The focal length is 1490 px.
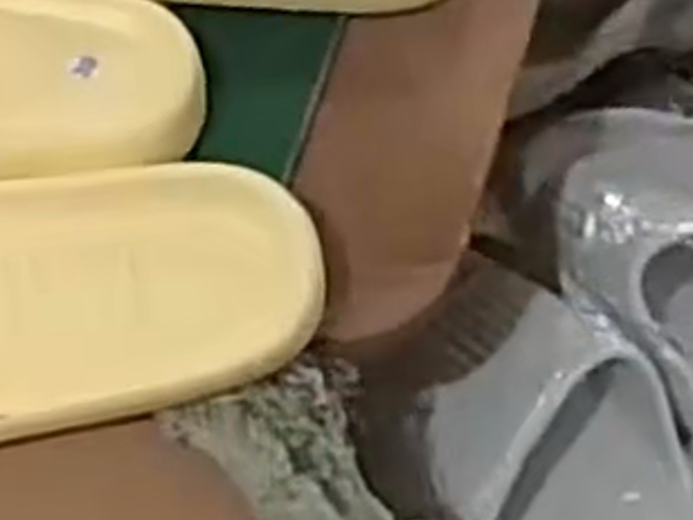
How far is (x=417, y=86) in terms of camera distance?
0.567 meters

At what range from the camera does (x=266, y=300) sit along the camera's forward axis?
49.9 centimetres

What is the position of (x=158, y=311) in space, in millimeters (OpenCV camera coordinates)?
(-62, 18, 498)

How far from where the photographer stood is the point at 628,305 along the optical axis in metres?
0.599

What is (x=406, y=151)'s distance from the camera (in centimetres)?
55.3

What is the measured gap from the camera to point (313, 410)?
508 mm

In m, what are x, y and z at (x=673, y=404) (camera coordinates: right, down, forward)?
(0.118, 0.052, 0.594)

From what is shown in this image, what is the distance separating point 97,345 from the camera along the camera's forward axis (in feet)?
1.620

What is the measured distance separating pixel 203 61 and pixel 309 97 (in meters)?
0.042

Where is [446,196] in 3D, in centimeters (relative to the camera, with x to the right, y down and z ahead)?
(3.4, -2.3, 54.6)

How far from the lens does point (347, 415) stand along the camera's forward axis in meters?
0.535

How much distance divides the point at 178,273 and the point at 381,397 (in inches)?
6.95

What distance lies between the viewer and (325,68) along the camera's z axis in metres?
0.568

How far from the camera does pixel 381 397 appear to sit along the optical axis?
0.655 metres

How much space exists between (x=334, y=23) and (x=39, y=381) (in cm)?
18.5
